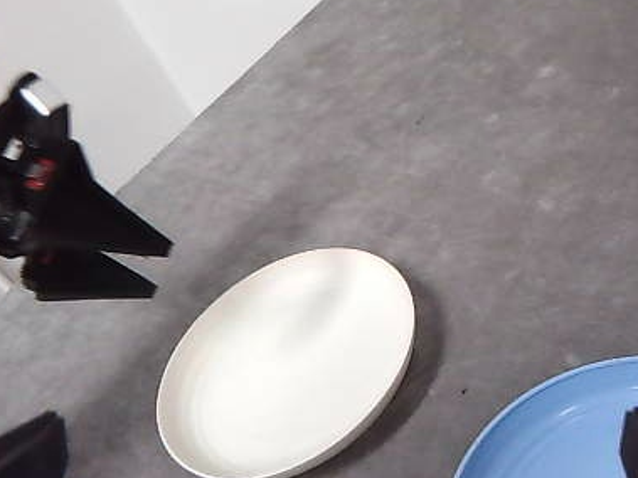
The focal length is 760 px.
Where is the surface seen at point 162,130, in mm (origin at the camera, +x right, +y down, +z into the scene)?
(-307, -214, 1509)

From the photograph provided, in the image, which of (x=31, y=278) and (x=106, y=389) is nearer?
(x=31, y=278)

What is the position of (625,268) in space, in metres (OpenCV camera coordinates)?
(0.197, 0.019, 0.484)

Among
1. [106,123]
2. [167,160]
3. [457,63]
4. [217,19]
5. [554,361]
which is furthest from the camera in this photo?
[106,123]

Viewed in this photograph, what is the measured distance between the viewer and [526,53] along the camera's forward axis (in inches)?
28.36

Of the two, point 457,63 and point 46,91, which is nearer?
point 46,91

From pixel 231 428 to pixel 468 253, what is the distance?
0.698 ft

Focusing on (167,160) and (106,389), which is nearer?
(106,389)

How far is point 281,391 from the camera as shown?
1.759 ft

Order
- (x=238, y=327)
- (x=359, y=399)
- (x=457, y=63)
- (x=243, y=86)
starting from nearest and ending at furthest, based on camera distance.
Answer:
1. (x=359, y=399)
2. (x=238, y=327)
3. (x=457, y=63)
4. (x=243, y=86)

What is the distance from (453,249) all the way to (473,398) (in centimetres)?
13.8

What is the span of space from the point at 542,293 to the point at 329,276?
6.65 inches

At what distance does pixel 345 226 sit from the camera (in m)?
0.647

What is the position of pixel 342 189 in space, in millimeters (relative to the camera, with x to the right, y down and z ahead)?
(21, -45, 688)

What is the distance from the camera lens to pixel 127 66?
142.9cm

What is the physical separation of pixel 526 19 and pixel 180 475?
0.546 meters

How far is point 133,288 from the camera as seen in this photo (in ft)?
1.687

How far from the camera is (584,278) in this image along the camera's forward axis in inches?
19.39

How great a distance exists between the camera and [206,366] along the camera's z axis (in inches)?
22.82

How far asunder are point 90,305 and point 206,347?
19.0cm

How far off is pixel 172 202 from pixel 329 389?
362mm

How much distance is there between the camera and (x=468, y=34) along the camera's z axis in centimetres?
79.1

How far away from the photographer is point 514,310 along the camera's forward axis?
0.498 meters
